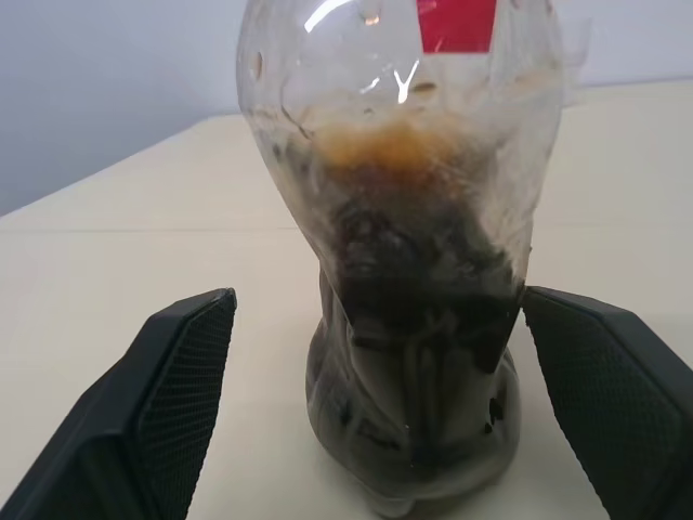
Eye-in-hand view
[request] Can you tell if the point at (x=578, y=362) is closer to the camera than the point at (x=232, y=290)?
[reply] yes
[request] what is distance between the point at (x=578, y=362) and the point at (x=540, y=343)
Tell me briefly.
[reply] approx 1.5 centimetres
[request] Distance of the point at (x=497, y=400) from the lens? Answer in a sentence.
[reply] The depth is 9.1 centimetres.
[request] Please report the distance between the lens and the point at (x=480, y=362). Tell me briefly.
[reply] 7.9 centimetres or so.
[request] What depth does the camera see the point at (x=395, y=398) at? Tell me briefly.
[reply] Maybe 8.1 centimetres.
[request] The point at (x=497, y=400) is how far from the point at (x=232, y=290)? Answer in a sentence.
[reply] I get 6.4 centimetres.
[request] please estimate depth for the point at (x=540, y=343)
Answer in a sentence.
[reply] The camera is 9.3 centimetres from the point at (x=540, y=343).
